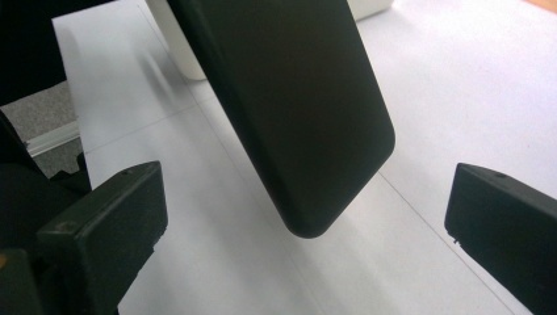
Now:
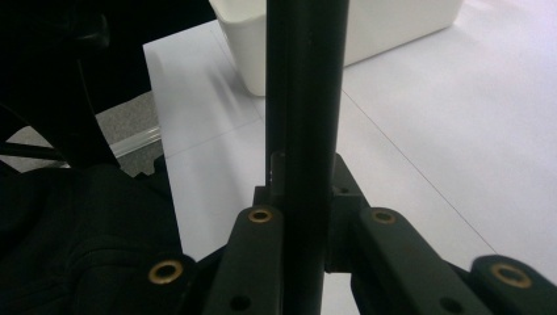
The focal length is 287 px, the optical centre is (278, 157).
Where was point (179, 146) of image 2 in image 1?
[101, 139]
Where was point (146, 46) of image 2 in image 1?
[57, 21]
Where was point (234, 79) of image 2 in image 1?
[166, 60]
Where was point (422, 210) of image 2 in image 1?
[368, 195]
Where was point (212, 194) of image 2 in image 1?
hidden
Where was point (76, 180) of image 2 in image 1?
out of view
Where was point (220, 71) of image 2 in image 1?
[149, 51]
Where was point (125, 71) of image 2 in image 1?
[41, 53]
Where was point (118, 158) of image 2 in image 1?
[41, 154]
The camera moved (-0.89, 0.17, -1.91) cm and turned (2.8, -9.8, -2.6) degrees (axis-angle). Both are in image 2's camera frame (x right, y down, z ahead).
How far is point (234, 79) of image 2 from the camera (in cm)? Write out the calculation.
In image 1: (166, 60)
Lens distortion: small
Without the rotation = (166, 60) rotated by (-2.8, 9.8, 2.6) degrees = (225, 76)
Shift in x = 225 − 234 = -9 px, too small to triangulate
Depth by eye ≈ 35.4 cm
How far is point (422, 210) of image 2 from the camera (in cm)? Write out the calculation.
In image 1: (368, 195)
Lens distortion: small
Without the rotation = (368, 195) rotated by (-2.8, 9.8, 2.6) degrees = (424, 218)
Shift in y = 218 − 210 = 8 px, too small to triangulate
Depth by eye ≈ 21.4 cm
